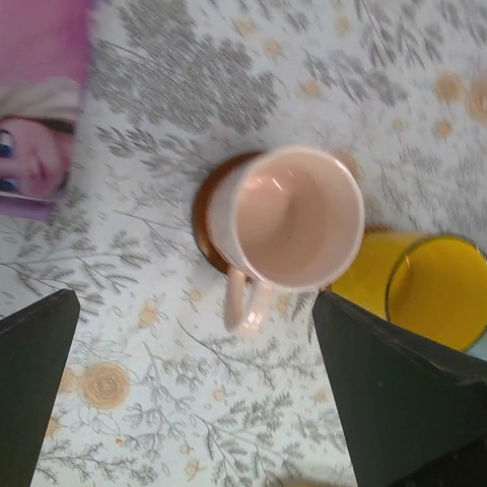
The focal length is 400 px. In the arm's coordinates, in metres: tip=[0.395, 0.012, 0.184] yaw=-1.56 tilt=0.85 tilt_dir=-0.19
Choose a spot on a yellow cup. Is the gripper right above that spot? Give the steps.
Yellow cup: at (430, 284)
Where the gripper would land: (149, 262)
Offset right in the image ≈ 0.226 m
Offset up in the image ≈ -0.018 m
Image right, in the arm's axes = (cos(yaw), sin(yaw)) = (cos(-1.56), sin(-1.56)) = (0.011, -1.000)
Image up, in the arm's axes = (-sin(yaw), cos(yaw)) = (1.000, 0.011)
Move = offset right × image right + offset up × image up = 0.226 × (0.011, -1.000) + (-0.018) × (1.000, 0.011) = (-0.016, -0.226) m
Goal = tip + move = (0.395, 0.012) + (-0.016, -0.226) = (0.379, -0.214) m
Length of the move = √((-0.016)² + (-0.226)²) = 0.227 m
Lined up (within 0.02 m)? 0.227 ≥ 0.02, so no
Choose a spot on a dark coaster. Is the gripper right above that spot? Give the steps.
Dark coaster: at (200, 232)
Where the gripper would land: (149, 262)
Offset right in the image ≈ 0.040 m
Offset up in the image ≈ 0.024 m
Image right, in the arm's axes = (cos(yaw), sin(yaw)) = (cos(-1.56), sin(-1.56)) = (0.011, -1.000)
Image up, in the arm's axes = (-sin(yaw), cos(yaw)) = (1.000, 0.011)
Move = offset right × image right + offset up × image up = 0.040 × (0.011, -1.000) + 0.024 × (1.000, 0.011) = (0.024, -0.040) m
Goal = tip + move = (0.395, 0.012) + (0.024, -0.040) = (0.419, -0.028) m
Length of the move = √(0.024² + (-0.040)²) = 0.047 m
Lined up (within 0.02 m)? 0.047 ≥ 0.02, so no
